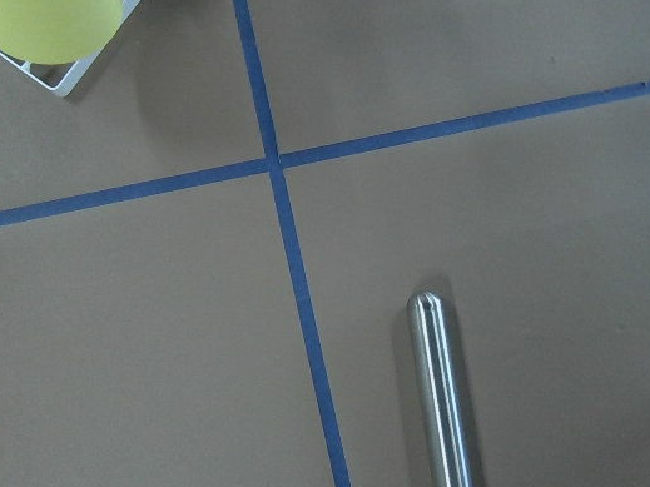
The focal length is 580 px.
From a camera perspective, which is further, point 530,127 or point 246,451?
point 530,127

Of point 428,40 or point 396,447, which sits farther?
point 428,40

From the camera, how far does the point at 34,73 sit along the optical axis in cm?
39.2

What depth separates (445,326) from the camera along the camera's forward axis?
37.8 centimetres

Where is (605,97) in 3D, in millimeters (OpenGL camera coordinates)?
(196, 102, -403)

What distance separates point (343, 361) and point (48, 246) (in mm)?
208

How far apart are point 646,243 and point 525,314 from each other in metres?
0.099

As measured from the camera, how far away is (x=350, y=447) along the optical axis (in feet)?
1.236

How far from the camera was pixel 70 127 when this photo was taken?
1.297 ft

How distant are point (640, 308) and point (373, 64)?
0.247 meters

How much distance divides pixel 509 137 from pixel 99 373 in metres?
0.315

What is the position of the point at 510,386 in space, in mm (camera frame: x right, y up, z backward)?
(124, -95, -382)

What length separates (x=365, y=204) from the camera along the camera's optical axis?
0.393 m

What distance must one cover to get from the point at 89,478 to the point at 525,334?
11.76 inches

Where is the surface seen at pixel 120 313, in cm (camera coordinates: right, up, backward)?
(-13.3, -4.6, -38.4)

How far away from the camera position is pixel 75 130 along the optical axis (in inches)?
15.56

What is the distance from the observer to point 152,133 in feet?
1.299

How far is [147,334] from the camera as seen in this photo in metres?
0.382

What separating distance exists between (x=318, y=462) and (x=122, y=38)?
12.30 inches

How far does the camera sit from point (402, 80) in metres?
0.402
